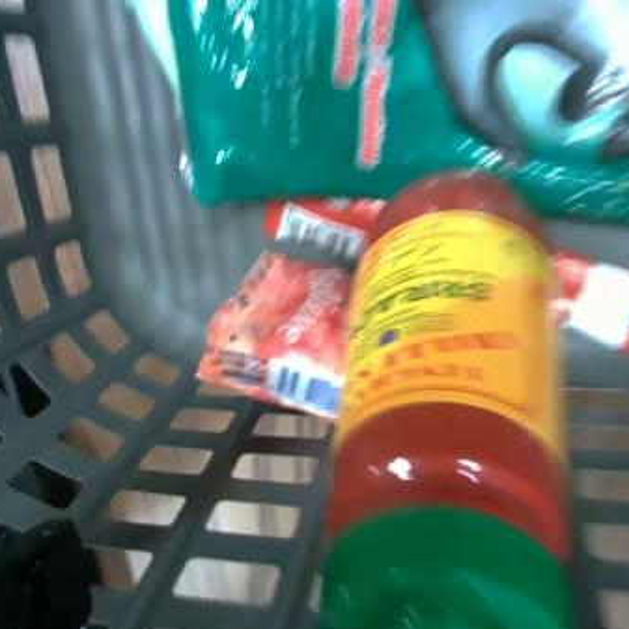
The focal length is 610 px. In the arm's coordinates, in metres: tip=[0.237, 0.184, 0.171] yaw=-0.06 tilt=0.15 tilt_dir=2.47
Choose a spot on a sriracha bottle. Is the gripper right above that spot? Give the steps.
Sriracha bottle: pixel (447, 587)
Spot straight below the gripper: (391, 468)
Error right in the picture ≈ 0.012 m
Error up in the picture ≈ -0.008 m
Picture right, in the arm's axes = (cos(yaw), sin(yaw)) = (cos(-0.06), sin(-0.06)) = (0.998, -0.060)
Picture up, in the arm's axes = (-sin(yaw), cos(yaw)) = (0.060, 0.998)
Move = error right * picture right + error up * picture up = 0.012 * (0.998, -0.060) + (-0.008) * (0.060, 0.998) = (0.011, -0.009) m
New position = tip + move = (0.237, 0.184) + (0.011, -0.009) = (0.248, 0.175) m
Length of the move = sqrt(0.011^2 + (-0.009)^2) = 0.014 m
Lined up (within 0.02 m)? 0.014 < 0.02, so yes
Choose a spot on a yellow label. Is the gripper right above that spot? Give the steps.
Yellow label: pixel (450, 318)
Spot straight below the gripper: (391, 468)
Error right in the picture ≈ 0.010 m
Error up in the picture ≈ 0.019 m
Picture right, in the arm's axes = (cos(yaw), sin(yaw)) = (cos(-0.06), sin(-0.06)) = (0.998, -0.060)
Picture up, in the arm's axes = (-sin(yaw), cos(yaw)) = (0.060, 0.998)
Move = error right * picture right + error up * picture up = 0.010 * (0.998, -0.060) + 0.019 * (0.060, 0.998) = (0.011, 0.018) m
New position = tip + move = (0.237, 0.184) + (0.011, 0.018) = (0.248, 0.202) m
Length of the move = sqrt(0.011^2 + 0.018^2) = 0.021 m
Lined up (within 0.02 m)? 0.021 >= 0.02, so no
